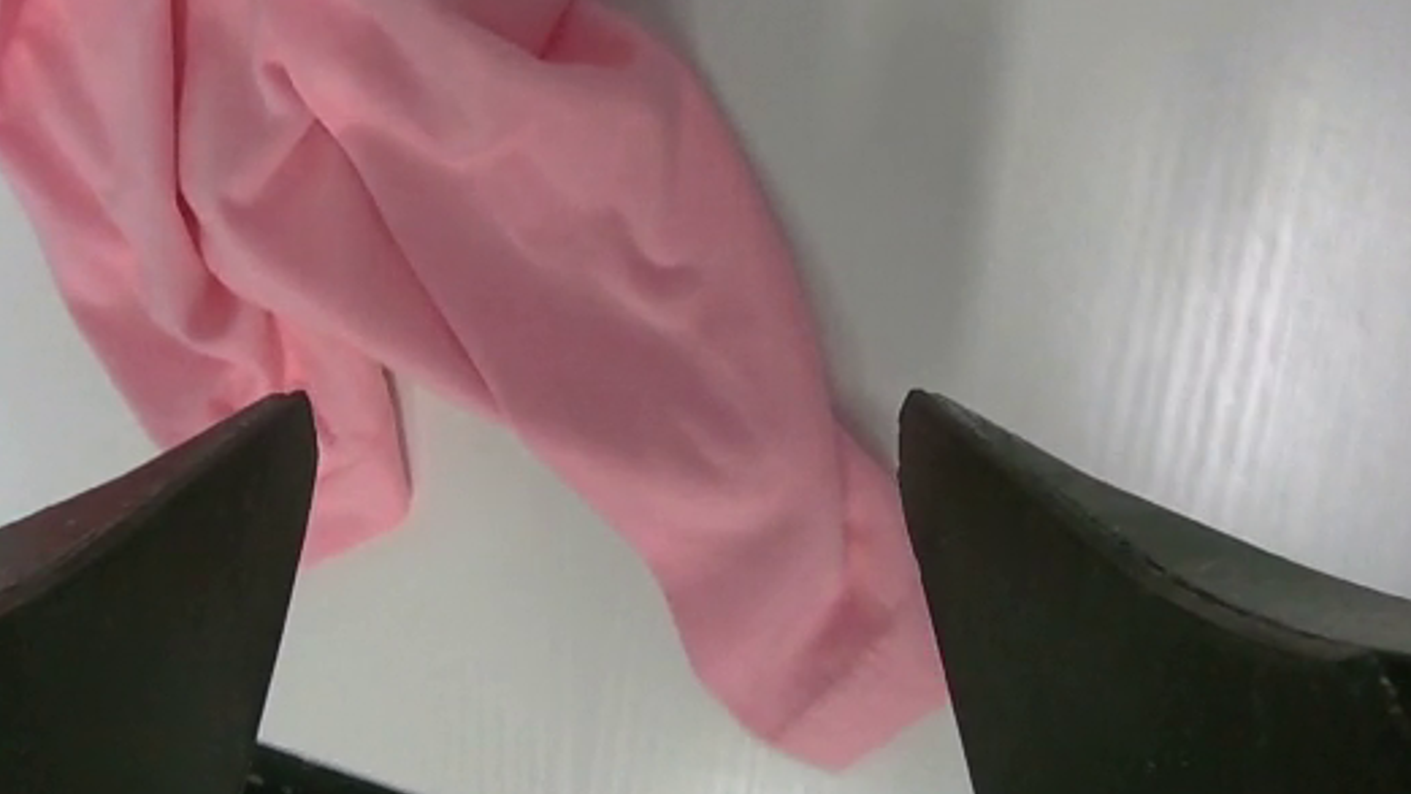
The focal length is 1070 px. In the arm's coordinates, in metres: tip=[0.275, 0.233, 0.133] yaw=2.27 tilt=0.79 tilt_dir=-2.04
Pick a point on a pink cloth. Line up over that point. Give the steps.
Pink cloth: pixel (318, 123)
Going straight down, the gripper lands at: (771, 274)
Gap right in the picture ~ -0.120 m
Gap up in the picture ~ 0.036 m
Picture right, in the arm's axes = (cos(yaw), sin(yaw)) = (cos(2.27), sin(2.27)) = (-0.644, 0.765)
Picture up, in the arm's axes = (-sin(yaw), cos(yaw)) = (-0.765, -0.644)
Move = gap right * picture right + gap up * picture up = -0.120 * (-0.644, 0.765) + 0.036 * (-0.765, -0.644) = (0.050, -0.115) m
New position = tip + move = (0.275, 0.233) + (0.050, -0.115) = (0.325, 0.118) m
Distance to move = sqrt(0.050**2 + (-0.115)**2) = 0.125 m
Lined up before the move (within 0.02 m)? 0.125 >= 0.02, so no
